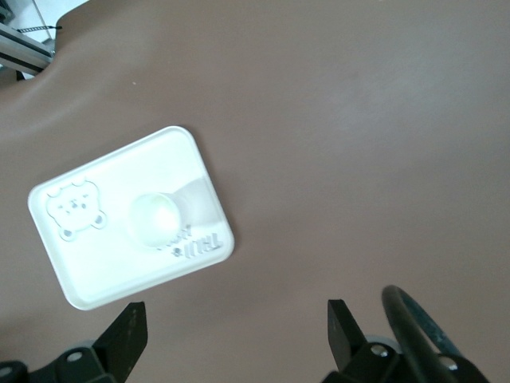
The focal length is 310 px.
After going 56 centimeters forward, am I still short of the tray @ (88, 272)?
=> No
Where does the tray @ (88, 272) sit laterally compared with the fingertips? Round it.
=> Left: 0.27 meters
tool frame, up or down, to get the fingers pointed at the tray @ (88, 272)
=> Down
